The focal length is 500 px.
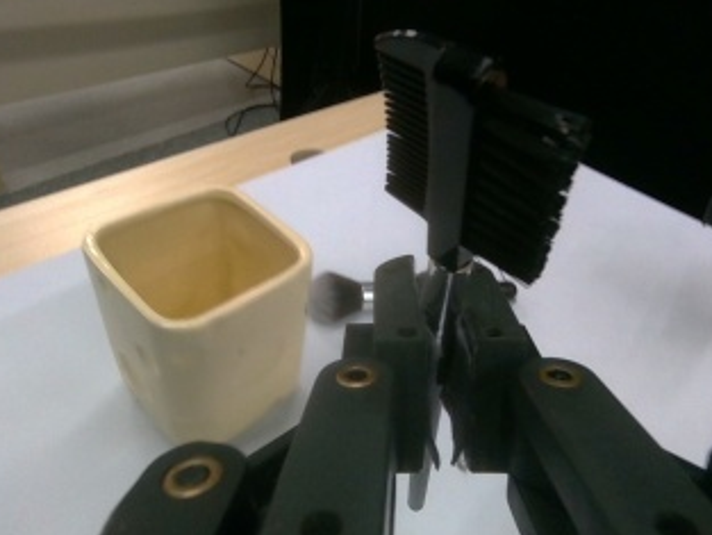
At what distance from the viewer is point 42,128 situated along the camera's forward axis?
4.794 feet

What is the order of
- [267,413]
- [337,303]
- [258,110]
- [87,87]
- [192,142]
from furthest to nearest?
[258,110], [192,142], [87,87], [337,303], [267,413]

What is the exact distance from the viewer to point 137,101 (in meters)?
1.641

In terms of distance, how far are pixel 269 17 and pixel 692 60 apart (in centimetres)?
139.7

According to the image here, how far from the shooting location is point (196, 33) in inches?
62.47

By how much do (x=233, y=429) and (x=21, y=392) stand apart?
121 mm

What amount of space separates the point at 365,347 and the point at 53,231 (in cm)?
40.2

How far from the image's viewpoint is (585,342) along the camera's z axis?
0.370 m

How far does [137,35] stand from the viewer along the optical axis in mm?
1445

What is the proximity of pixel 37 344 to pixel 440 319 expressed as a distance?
11.75 inches

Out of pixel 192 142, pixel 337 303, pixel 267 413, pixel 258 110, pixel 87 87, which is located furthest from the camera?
pixel 258 110

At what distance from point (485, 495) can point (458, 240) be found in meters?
0.233

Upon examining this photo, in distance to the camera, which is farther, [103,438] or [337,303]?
[337,303]

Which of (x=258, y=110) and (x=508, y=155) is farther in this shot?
(x=258, y=110)

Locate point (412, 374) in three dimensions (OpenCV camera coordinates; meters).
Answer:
(0.009, 0.017, 0.077)

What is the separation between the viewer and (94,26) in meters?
1.344

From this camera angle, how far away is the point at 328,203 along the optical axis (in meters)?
0.452

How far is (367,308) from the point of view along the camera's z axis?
0.355m

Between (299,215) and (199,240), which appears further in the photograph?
(299,215)

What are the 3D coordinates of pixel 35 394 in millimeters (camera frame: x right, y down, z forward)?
(-177, 70, 281)

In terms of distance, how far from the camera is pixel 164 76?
1.664m

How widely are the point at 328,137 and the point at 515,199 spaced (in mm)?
525

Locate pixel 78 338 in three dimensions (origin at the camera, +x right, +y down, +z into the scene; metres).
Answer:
(-0.170, 0.043, 0.311)
